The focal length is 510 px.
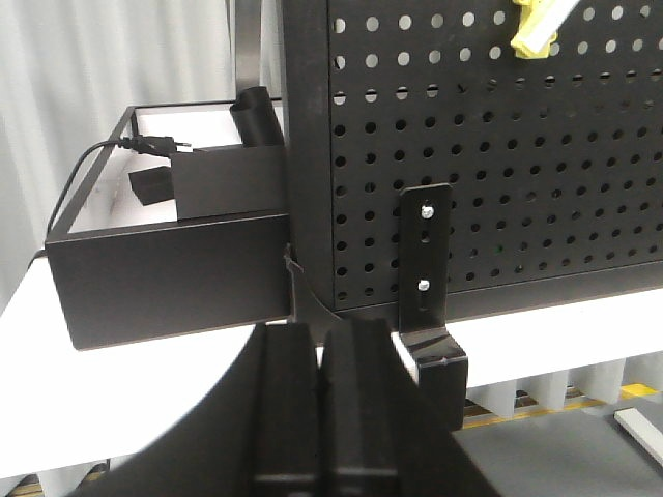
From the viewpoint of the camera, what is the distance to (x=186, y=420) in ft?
0.249

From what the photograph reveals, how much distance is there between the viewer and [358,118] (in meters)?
0.250

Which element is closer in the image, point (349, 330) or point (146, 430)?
point (349, 330)

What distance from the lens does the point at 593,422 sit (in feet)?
4.440

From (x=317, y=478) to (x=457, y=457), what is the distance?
0.019m

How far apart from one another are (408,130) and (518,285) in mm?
127

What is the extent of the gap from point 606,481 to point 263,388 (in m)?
1.410

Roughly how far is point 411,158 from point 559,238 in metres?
0.112

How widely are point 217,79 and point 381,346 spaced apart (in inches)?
35.14

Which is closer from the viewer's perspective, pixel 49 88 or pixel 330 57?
pixel 330 57

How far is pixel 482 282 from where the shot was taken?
30.6 cm

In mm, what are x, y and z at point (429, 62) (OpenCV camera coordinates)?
(53, -79, 246)

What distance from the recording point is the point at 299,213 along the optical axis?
0.263m

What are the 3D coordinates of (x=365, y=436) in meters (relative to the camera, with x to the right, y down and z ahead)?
(0.007, 0.031, 0.075)

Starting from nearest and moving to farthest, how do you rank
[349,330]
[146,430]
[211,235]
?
[349,330]
[146,430]
[211,235]

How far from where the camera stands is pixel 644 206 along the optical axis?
312mm

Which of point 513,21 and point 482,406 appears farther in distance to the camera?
point 482,406

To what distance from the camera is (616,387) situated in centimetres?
140.1

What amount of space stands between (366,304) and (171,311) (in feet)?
0.380

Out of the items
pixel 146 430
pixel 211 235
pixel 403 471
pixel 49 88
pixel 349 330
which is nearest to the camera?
pixel 403 471

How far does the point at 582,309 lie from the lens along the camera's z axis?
0.328m

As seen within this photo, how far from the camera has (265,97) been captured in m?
0.586

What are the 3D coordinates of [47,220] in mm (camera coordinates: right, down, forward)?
(-509, -13, 962)
